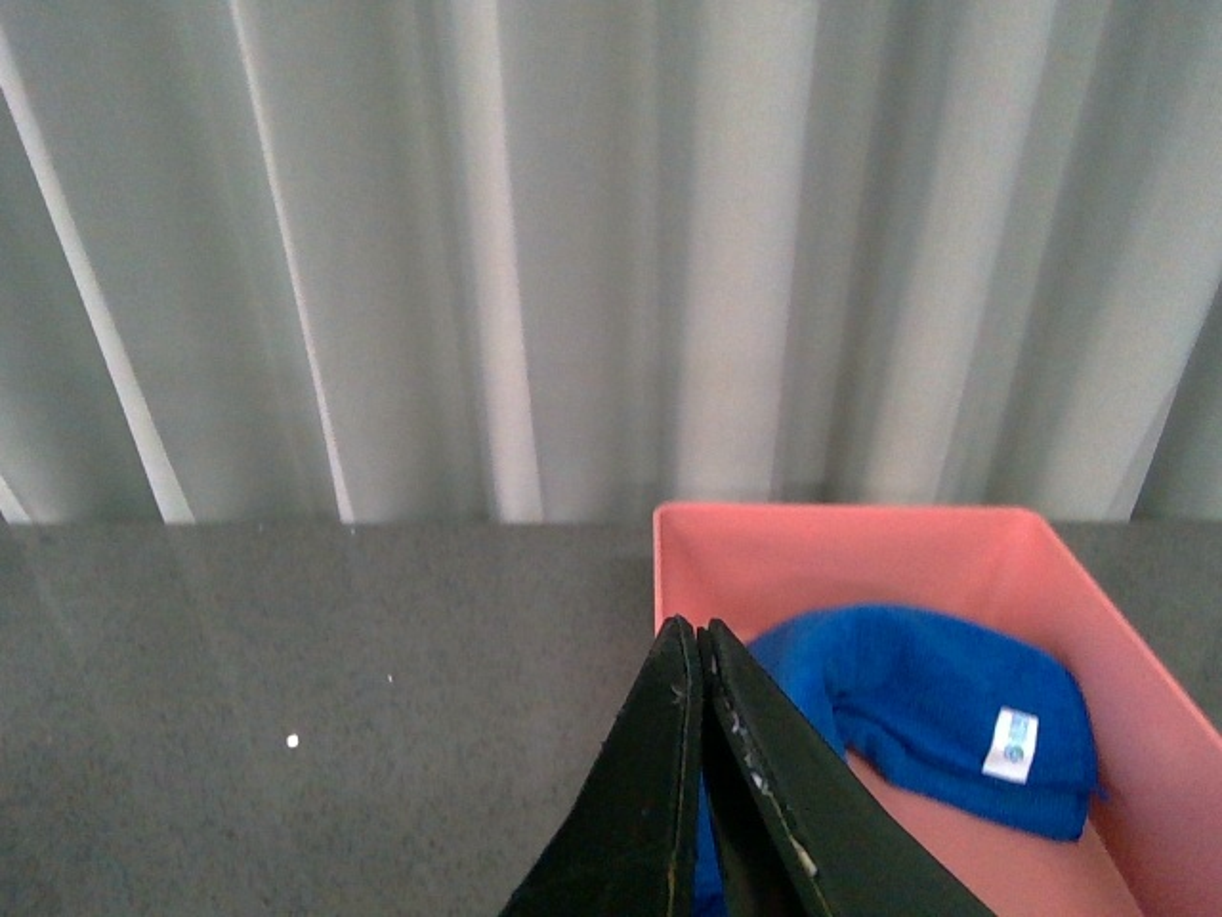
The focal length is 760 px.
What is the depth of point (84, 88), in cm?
50.6
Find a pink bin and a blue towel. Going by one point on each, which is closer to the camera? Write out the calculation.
Pink bin: at (749, 568), depth ~ 51.4 cm
Blue towel: at (965, 715), depth ~ 41.3 cm
Comparison: 41.3 < 51.4
Closer to the camera: blue towel
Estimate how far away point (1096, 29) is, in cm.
49.2
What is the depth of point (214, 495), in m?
0.679
